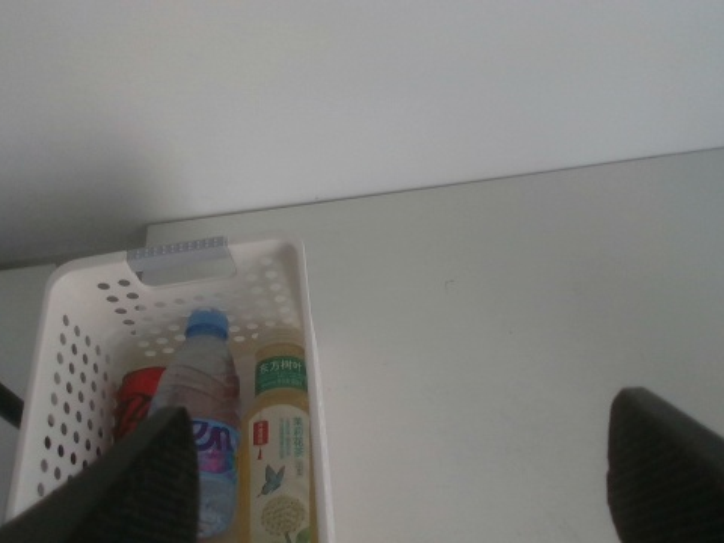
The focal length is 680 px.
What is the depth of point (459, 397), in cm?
56.1
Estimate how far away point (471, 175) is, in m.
0.68
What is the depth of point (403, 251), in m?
0.66
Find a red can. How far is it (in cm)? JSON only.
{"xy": [139, 383], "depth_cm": 54.3}
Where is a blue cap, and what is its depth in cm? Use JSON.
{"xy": [207, 319], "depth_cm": 53.2}
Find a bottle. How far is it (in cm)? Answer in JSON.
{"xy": [199, 377], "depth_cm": 48.6}
